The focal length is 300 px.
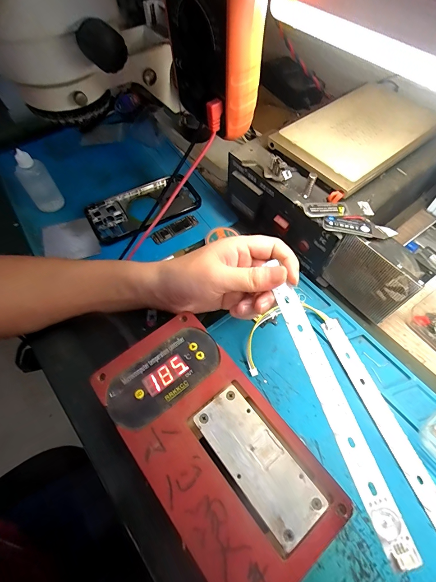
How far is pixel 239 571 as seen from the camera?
18.6cm

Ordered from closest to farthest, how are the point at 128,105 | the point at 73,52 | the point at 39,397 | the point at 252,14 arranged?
the point at 252,14
the point at 73,52
the point at 128,105
the point at 39,397

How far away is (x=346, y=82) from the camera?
19.08 inches

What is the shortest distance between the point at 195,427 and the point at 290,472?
7.3 cm

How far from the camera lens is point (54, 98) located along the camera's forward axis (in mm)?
309

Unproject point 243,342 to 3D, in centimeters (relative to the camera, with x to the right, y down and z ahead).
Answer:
(2.7, 5.4, 31.8)

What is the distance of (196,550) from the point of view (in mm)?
192

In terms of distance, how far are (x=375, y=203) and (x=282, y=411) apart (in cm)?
22.8

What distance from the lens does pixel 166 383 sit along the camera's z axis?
0.245m

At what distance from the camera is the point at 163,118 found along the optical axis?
471 millimetres

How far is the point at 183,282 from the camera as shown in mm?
257

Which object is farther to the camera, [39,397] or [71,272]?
[39,397]

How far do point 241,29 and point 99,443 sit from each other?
344mm

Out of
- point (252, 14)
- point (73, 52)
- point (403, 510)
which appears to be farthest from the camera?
point (73, 52)

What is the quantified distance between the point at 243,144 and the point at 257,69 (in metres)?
0.118

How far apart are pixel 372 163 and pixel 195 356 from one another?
0.262 m

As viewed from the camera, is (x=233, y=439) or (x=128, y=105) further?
(x=128, y=105)

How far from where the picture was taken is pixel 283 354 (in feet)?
1.027

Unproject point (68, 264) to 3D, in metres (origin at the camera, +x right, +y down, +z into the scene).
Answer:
(-0.145, -0.025, 0.291)

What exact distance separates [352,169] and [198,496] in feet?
1.036

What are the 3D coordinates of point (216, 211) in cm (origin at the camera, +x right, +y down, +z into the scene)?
(-0.2, -11.0, 41.6)

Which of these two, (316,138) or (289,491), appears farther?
(316,138)

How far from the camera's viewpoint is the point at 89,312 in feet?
0.997
